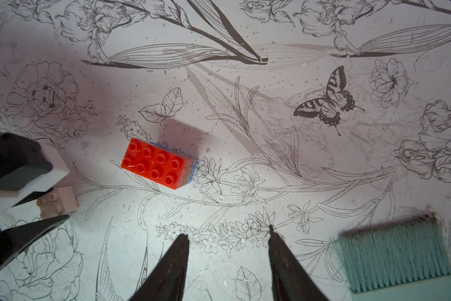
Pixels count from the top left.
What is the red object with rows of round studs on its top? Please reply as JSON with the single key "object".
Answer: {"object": "toy building brick"}
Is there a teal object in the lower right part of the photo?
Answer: Yes, there is.
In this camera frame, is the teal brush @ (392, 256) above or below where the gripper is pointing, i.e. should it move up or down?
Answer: down
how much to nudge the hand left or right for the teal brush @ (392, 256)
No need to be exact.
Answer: right by 0.20 m
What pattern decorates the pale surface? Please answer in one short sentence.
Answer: The surface is decorated with dark line drawings of flowers, leaves and a butterfly.
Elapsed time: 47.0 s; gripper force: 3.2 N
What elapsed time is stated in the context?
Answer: 47.0 s
